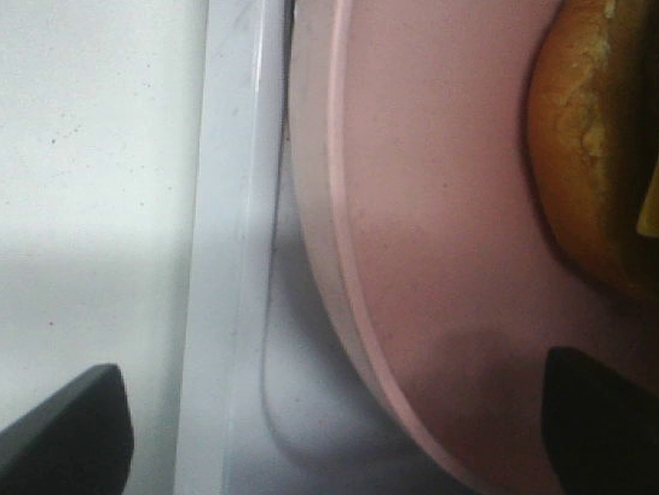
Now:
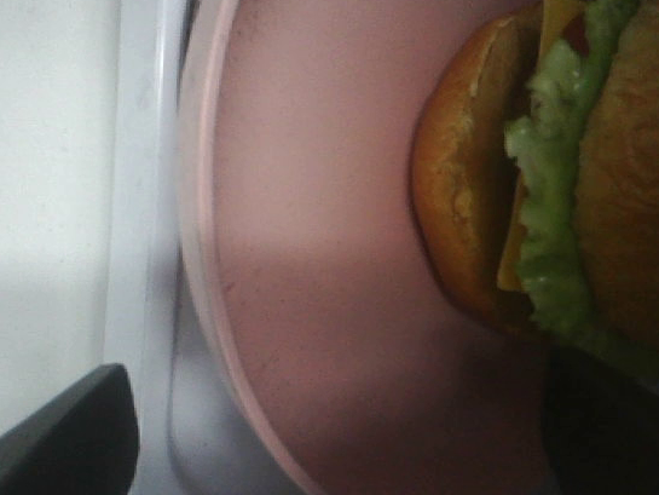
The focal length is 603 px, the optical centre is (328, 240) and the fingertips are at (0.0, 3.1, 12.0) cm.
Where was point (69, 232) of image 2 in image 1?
[150, 174]
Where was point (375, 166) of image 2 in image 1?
[491, 101]
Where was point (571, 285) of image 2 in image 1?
out of view
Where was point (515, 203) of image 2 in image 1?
out of view
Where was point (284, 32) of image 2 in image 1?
out of view
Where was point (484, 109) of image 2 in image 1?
[621, 34]
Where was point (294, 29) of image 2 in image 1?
out of view
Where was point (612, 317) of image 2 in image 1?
out of view
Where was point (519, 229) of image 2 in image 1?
out of view
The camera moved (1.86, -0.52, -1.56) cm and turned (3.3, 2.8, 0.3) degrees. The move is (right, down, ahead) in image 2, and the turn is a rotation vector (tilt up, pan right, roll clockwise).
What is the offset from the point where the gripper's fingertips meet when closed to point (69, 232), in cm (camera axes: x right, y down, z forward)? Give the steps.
Match in image 1: (150, 174)
Lens distortion: small
Corrected for the turn = (150, 174) rotated by (-3.3, -2.8, -0.3) degrees = (118, 209)
Shift in x = 118 - 69 = 49 px
Pixels from centre = 118 - 328 = -210 px
Depth = (focal length · move right - pixels from centre · move ahead) / shift = (603 · 1.86 - (-210) · (-1.56)) / 49 = (1121.58 - 327.6) / 49 = 793.98 / 49 = 16.2 cm
Right of the camera = (x - centre x) · depth / focal length = (69 - 328) · 16.2 / 603 = -7.0 cm
Down from the camera = (y - centre y) · depth / focal length = (232 - 240) · 16.2 / 603 = -0.2 cm
Offset = (right, down, depth) - fingertips = (-7.0, -0.2, 16.2) - (0.0, 3.1, 12.0) = (-7.0, -3.3, 4.2) cm
If I closed now, would that point be between the fingertips? no
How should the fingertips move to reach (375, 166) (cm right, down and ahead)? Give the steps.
Match in image 1: (491, 101)
Lens distortion: small
Corrected for the turn = (491, 101) rotated by (-3.3, -2.8, -0.3) degrees = (457, 138)
Shift in x = 457 - 375 = 82 px
Pixels from centre = 457 - 328 = 129 px
Depth = (focal length · move right - pixels from centre · move ahead) / shift = (603 · 1.86 - 129 · (-1.56)) / 82 = (1121.58 - (-201.24)) / 82 = 1322.82 / 82 = 16.1 cm
Right of the camera = (x - centre x) · depth / focal length = (375 - 328) · 16.1 / 603 = 1.3 cm
Down from the camera = (y - centre y) · depth / focal length = (166 - 240) · 16.1 / 603 = -2.0 cm
Offset = (right, down, depth) - fingertips = (1.3, -2.0, 16.1) - (0.0, 3.1, 12.0) = (1.3, -5.1, 4.1) cm
If I closed now, would that point be between the fingertips? no
